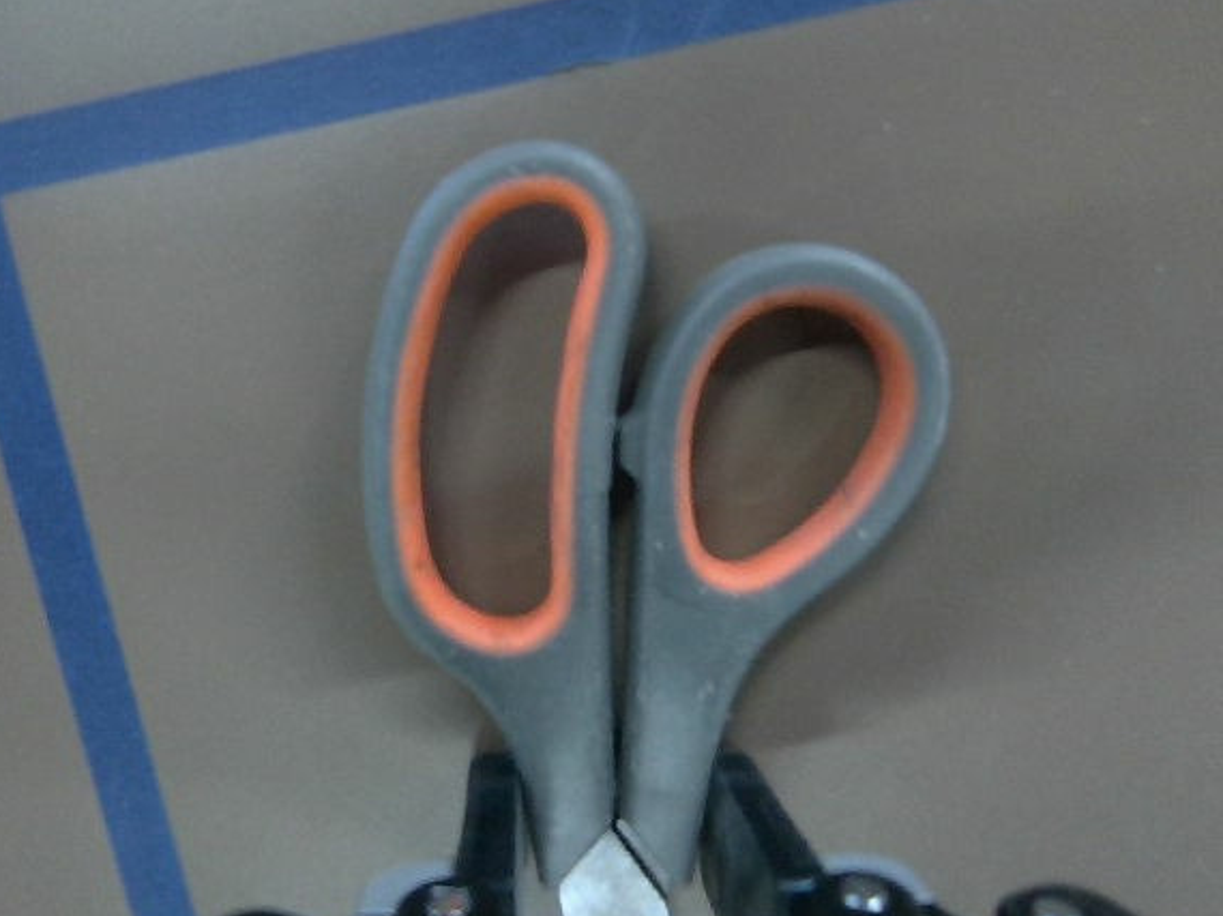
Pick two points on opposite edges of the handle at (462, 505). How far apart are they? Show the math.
True span ≈ 3.4 cm
Edges: (366, 500), (606, 513)
Apparent span = √((606 - 366)² + (513 - 500)²) = 240 px
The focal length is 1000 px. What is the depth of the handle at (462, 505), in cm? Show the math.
Distance = focal length · true span / apparent span = 1000 · 3.4 / 240 = 14.2 cm
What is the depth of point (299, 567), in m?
0.149
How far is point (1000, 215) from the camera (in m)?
0.140
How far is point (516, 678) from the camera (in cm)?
13.9
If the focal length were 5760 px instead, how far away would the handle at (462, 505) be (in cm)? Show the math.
Distance = focal length · true span / apparent span = 5760 · 3.4 / 240 = 81.6 cm
